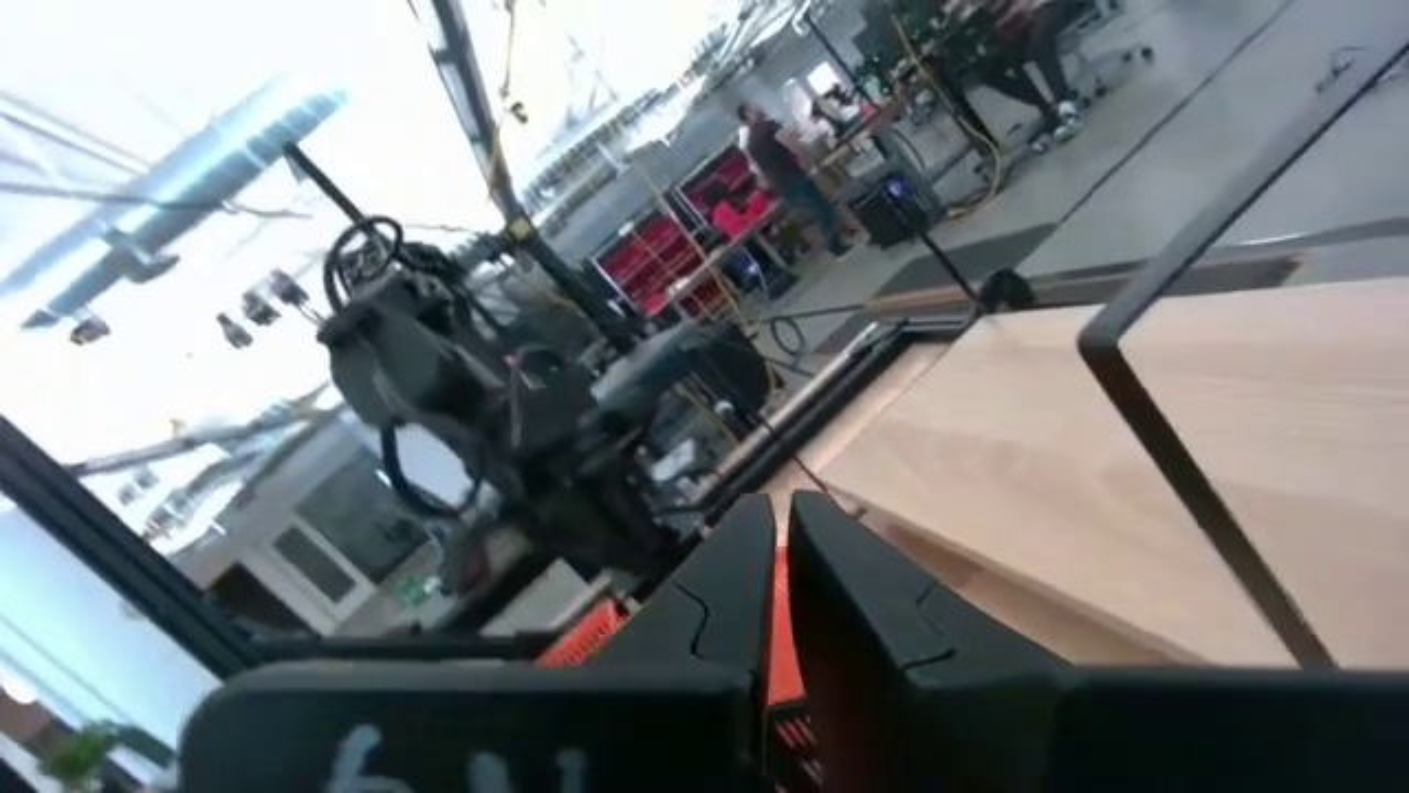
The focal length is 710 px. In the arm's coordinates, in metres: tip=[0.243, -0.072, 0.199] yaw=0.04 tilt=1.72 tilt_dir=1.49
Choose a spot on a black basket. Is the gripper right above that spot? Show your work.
Black basket: pixel (795, 763)
Where the gripper would land: below the picture
Gap right in the picture ≈ -0.109 m
Gap up in the picture ≈ 0.217 m
Picture right, in the arm's axes = (cos(yaw), sin(yaw)) = (cos(0.04), sin(0.04)) = (0.999, 0.040)
Picture up, in the arm's axes = (-sin(yaw), cos(yaw)) = (-0.040, 0.999)
Move = gap right * picture right + gap up * picture up = -0.109 * (0.999, 0.040) + 0.217 * (-0.040, 0.999) = (-0.118, 0.212) m
New position = tip + move = (0.243, -0.072) + (-0.118, 0.212) = (0.125, 0.140) m
Distance to move = sqrt((-0.118)^2 + 0.212^2) = 0.243 m
Lined up (within 0.02 m)? 0.243 >= 0.02, so no
